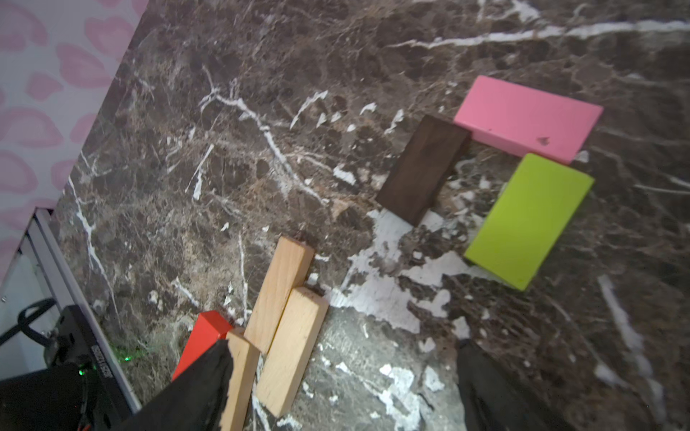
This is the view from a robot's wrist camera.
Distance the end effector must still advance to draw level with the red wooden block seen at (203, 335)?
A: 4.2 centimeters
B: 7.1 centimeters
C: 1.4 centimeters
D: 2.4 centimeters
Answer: B
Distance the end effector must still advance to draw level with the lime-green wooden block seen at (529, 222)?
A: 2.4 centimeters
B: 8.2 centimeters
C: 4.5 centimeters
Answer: C
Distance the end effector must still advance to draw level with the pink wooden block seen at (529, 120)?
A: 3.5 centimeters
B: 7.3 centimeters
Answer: B
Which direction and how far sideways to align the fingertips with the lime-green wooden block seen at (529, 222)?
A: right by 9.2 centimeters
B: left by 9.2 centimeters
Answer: A
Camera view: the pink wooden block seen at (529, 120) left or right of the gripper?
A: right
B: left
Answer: A
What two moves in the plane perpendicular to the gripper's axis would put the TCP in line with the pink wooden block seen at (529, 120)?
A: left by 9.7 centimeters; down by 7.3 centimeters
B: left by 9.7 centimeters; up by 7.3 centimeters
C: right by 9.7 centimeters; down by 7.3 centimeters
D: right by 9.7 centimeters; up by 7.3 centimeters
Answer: D
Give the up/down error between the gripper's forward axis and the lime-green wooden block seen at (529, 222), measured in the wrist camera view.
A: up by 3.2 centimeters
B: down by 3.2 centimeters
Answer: A
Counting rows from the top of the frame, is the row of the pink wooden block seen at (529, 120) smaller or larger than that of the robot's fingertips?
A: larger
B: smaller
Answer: B
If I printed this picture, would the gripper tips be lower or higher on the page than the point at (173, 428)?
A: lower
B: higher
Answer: B
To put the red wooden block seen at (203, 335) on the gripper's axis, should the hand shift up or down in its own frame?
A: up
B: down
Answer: B
